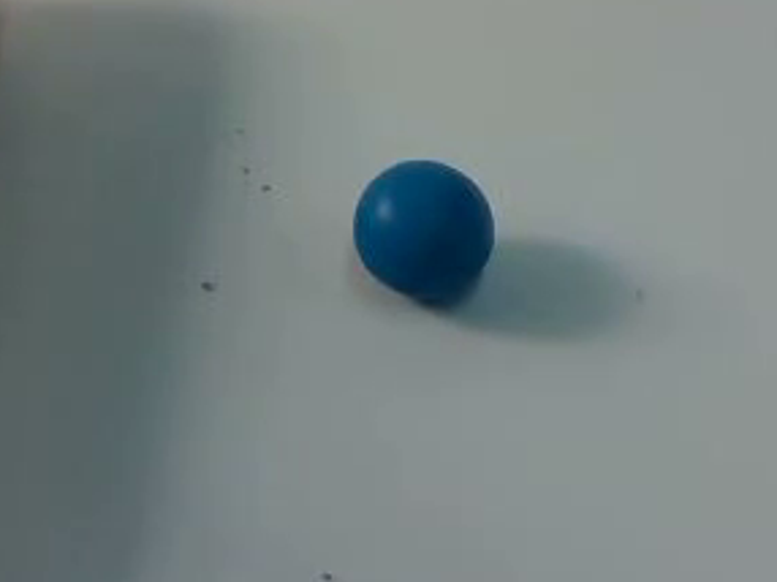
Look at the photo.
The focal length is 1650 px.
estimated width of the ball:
1.7 inches.
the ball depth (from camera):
19.0 inches.
